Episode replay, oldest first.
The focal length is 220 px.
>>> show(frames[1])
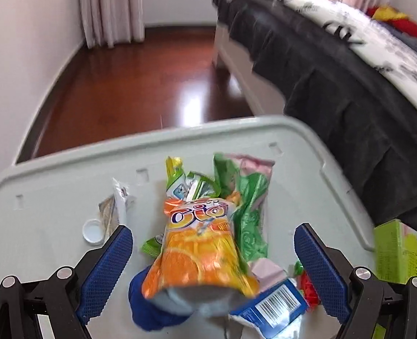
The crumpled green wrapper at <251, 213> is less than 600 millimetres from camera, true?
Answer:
Yes.
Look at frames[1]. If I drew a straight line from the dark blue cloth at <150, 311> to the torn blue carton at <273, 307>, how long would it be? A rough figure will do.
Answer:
116 millimetres.
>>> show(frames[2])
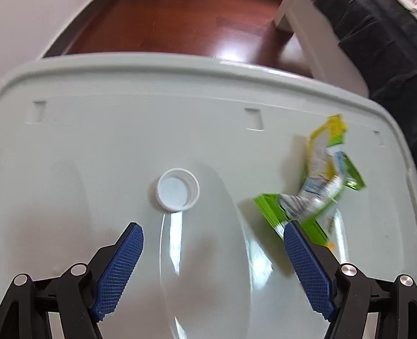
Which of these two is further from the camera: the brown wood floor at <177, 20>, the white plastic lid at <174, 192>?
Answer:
The brown wood floor.
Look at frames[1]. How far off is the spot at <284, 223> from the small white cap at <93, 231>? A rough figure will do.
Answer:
262 millimetres.
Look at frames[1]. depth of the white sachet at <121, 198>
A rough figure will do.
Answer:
248 millimetres.
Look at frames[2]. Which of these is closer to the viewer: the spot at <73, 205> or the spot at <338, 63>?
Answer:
The spot at <73, 205>.
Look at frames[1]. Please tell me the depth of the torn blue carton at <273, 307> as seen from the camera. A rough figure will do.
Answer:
181 millimetres.
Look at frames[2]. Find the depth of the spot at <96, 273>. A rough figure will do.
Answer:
73 millimetres.
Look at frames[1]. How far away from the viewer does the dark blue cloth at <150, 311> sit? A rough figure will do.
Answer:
147 millimetres.
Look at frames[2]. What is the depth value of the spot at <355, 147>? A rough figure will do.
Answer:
257 millimetres.
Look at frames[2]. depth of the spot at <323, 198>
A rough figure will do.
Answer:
160 millimetres.
